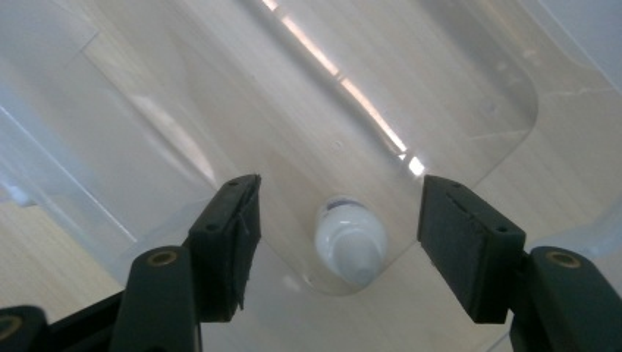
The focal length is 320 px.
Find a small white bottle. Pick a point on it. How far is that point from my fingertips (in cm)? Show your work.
Where the fingertips would meet: at (335, 194), depth: about 11.2 cm
Small white bottle: at (351, 235), depth: about 12.5 cm
Forward = object depth - fingertip depth = 12.5 - 11.2 = 1.3 cm
Right of the fingertips: about 0.7 cm
Down from the fingertips: about 1.7 cm
Distance = sqrt(forward^2 + right^2 + down^2) = sqrt(1.3^2 + 0.7^2 + 1.7^2) = 2.3 cm
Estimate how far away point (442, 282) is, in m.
0.191
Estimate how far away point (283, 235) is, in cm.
18.9
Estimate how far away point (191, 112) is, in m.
0.183
